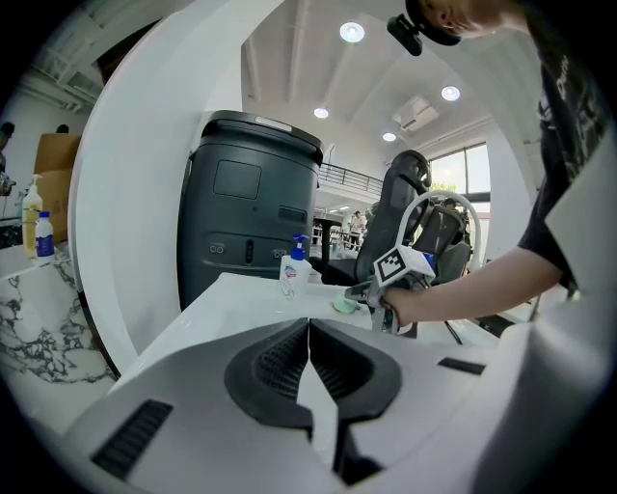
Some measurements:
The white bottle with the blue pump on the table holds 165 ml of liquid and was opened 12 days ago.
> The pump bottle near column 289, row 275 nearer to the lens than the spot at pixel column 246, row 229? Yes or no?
yes
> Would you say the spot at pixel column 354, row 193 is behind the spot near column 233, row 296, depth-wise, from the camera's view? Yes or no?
yes
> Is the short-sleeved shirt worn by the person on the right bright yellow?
No, it's black.
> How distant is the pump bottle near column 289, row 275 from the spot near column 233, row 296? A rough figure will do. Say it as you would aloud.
five inches
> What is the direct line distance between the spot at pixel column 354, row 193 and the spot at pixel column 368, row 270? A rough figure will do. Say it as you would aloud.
two hundred twenty-eight inches
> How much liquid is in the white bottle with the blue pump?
165 ml
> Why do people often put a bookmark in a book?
It lets them find the page where they stopped reading.
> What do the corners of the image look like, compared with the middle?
Black, outside the fisheye view.
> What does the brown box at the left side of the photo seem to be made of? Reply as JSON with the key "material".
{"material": "cardboard"}
